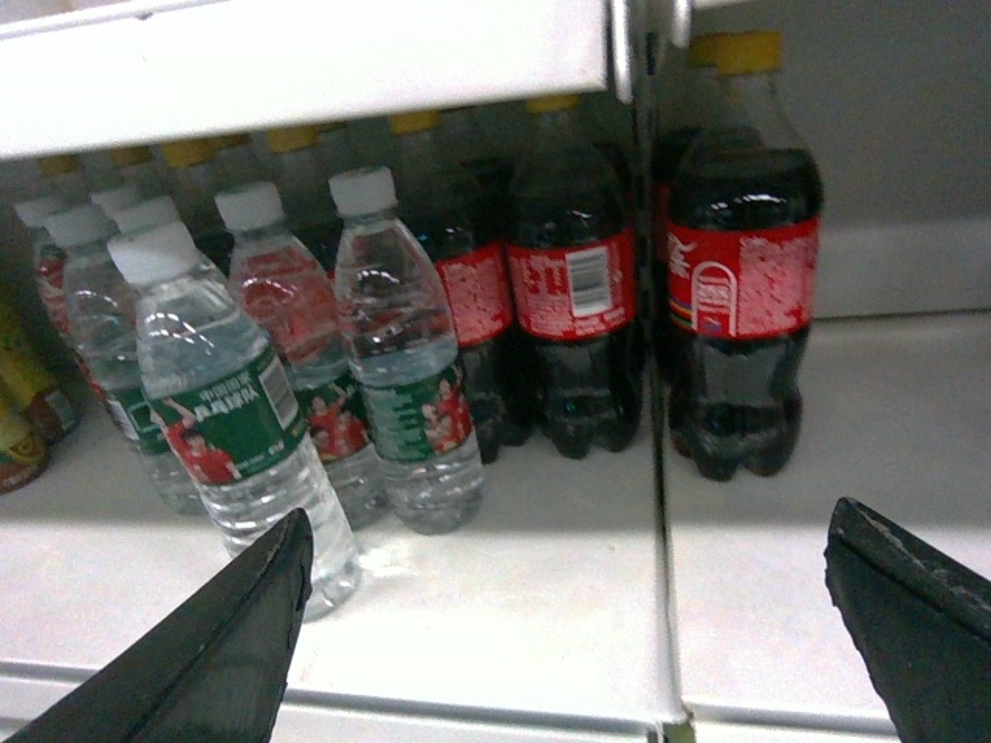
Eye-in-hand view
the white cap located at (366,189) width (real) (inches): 1.2
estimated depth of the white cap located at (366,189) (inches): 12.1
